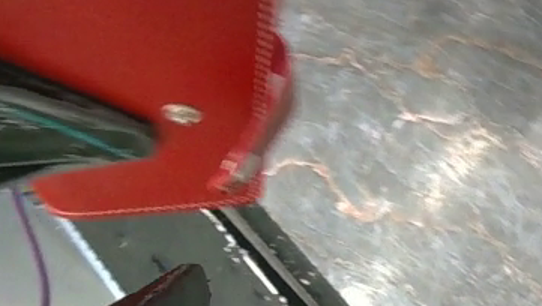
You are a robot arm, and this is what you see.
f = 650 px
Point [415, 273] from point [485, 191], distance, in mm? Just the number.
62
Which is closer to the camera if you compare point [467, 42] and point [132, 248]?
point [467, 42]
distance camera point [445, 245]
(Unit: mm) Just the number.
320
Where along the depth axis is point [485, 191], counting from the camera, in mm? Just the number.
302
Can you estimate how far point [132, 248] is from point [319, 8], in mm? Just the number.
231
